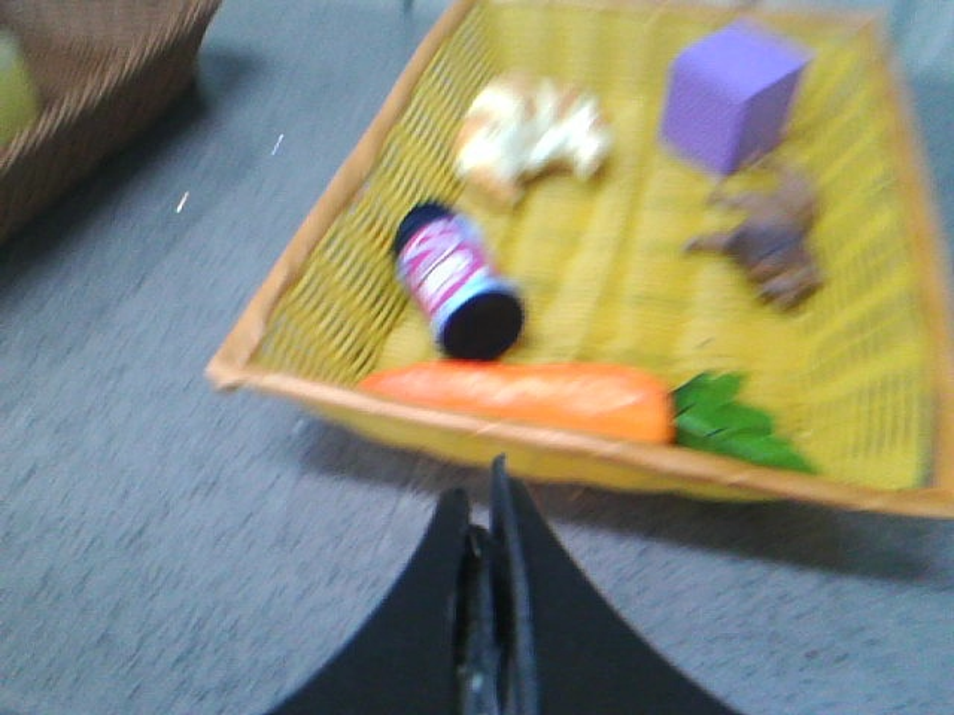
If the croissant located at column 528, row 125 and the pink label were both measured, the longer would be the croissant.
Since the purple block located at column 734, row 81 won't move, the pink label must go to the right in the image to meet it.
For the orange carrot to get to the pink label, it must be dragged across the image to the left.
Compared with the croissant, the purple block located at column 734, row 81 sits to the right in the photo.
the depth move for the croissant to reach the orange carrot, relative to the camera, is closer
